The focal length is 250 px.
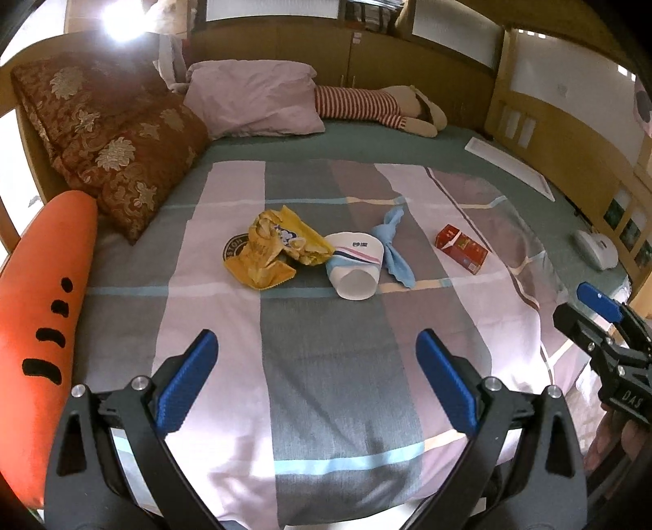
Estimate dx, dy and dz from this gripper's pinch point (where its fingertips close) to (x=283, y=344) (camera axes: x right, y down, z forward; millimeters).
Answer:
(-34, 53, 127)

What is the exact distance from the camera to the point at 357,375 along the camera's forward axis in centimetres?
23.8

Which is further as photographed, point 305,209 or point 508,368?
point 305,209

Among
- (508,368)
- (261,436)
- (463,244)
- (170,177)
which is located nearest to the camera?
(261,436)

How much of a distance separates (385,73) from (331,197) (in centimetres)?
112.8

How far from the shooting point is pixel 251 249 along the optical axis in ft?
1.068

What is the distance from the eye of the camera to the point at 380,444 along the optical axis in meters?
0.185

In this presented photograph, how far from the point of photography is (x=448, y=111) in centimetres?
120.3

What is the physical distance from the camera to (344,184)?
50.8cm

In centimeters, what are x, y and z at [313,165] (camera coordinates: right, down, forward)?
(-0.6, -23.1, 56.3)

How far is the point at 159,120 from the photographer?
38.0 cm

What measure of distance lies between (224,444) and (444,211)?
54.1 cm

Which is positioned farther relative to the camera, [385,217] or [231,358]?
[385,217]

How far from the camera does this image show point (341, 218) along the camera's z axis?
0.422 metres

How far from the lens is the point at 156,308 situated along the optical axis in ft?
0.877

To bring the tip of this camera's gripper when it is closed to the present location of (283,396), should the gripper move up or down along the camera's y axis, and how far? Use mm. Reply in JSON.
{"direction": "down", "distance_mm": 94}

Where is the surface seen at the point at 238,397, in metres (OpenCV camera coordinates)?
(-0.075, 0.131, 0.211)

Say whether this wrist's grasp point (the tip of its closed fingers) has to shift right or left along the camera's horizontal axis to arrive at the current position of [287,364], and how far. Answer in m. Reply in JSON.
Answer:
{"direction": "left", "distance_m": 0.029}

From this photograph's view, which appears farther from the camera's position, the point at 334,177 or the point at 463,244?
the point at 334,177

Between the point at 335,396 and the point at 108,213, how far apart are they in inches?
17.60

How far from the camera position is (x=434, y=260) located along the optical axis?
0.368m

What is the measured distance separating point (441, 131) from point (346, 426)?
1.311m

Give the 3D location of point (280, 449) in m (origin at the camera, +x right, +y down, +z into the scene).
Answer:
(-0.032, 0.169, 0.179)

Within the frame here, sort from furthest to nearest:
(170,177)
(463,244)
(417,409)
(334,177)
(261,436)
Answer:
1. (334,177)
2. (170,177)
3. (463,244)
4. (417,409)
5. (261,436)

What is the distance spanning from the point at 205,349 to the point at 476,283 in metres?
0.391

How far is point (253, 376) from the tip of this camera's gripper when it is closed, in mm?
140

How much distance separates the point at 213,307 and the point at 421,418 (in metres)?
0.265
